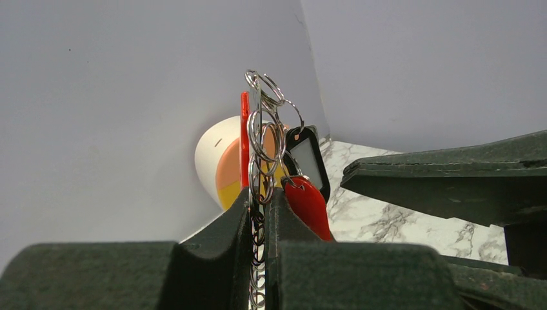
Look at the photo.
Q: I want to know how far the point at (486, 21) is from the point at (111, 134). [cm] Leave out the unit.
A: 79.4
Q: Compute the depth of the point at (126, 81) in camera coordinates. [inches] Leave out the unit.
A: 22.2
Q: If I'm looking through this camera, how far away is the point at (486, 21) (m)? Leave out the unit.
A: 0.556
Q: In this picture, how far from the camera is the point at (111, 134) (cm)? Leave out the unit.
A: 56.9
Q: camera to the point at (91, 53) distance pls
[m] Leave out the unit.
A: 0.515
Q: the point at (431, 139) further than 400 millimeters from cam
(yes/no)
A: Yes.
